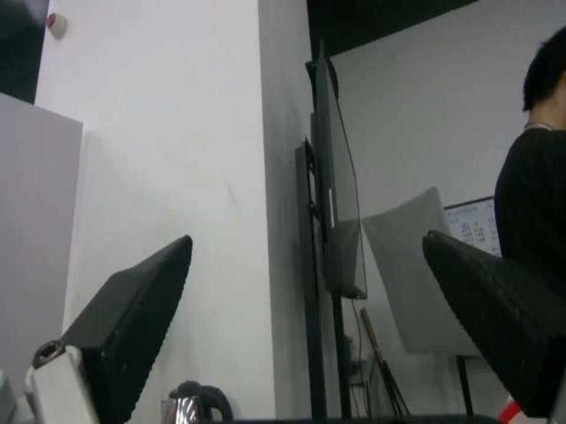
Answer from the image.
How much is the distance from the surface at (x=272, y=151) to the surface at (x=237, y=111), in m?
0.142

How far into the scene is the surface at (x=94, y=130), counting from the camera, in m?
1.194

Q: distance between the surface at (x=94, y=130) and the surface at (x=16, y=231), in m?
0.391

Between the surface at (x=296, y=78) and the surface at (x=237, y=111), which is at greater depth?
surface at (x=296, y=78)

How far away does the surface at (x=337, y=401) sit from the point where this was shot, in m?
1.332

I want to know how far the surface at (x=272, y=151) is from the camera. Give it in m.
0.920

